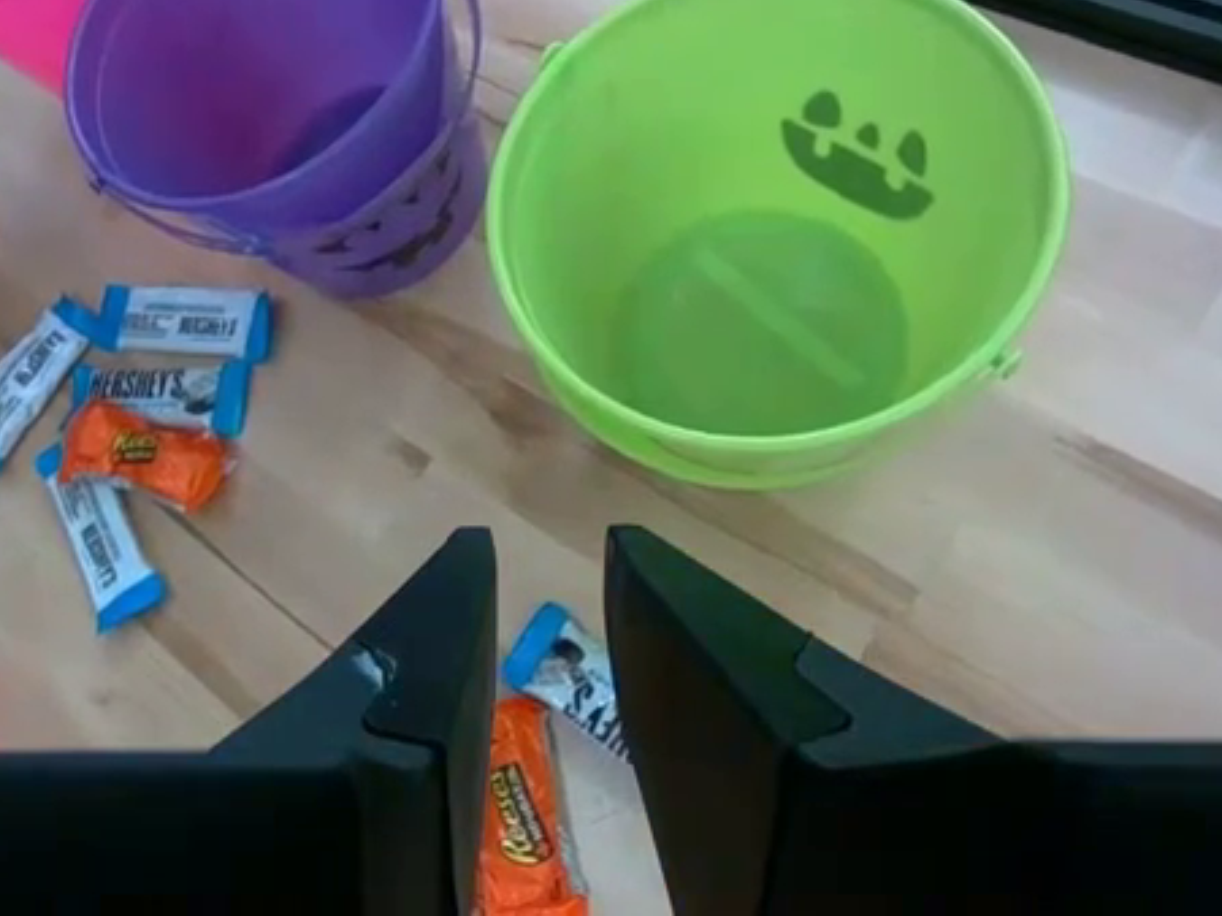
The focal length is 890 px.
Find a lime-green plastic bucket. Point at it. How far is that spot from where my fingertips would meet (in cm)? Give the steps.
Where the fingertips would meet: at (570, 576), depth ~ 10.9 cm
Lime-green plastic bucket: at (789, 212), depth ~ 33.9 cm
Forward = object depth - fingertip depth = 33.9 - 10.9 = 23.0 cm
Right of the fingertips ~ 10.7 cm
Down from the fingertips ~ -10.0 cm
Straight-line distance = sqrt(forward**2 + right**2 + down**2) = sqrt(23.0**2 + 10.7**2 + (-10.0)**2) = 27.3 cm
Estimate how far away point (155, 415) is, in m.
0.397
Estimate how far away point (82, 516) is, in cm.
39.5
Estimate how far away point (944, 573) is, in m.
0.298
